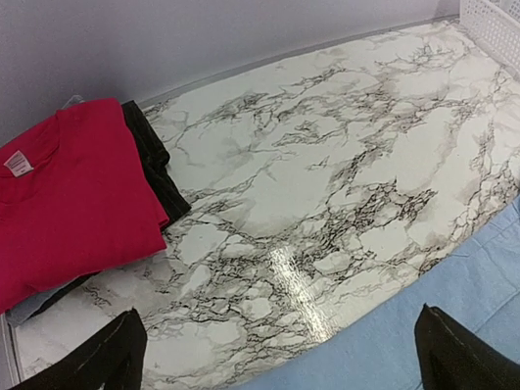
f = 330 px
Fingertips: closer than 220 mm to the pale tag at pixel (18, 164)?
nope
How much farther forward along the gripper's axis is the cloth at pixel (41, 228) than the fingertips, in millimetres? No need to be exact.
158
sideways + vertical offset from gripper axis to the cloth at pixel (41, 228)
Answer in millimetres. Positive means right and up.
[-243, -90]
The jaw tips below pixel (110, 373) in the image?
nope
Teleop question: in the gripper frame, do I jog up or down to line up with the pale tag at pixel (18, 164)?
down
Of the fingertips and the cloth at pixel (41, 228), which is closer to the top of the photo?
the cloth at pixel (41, 228)
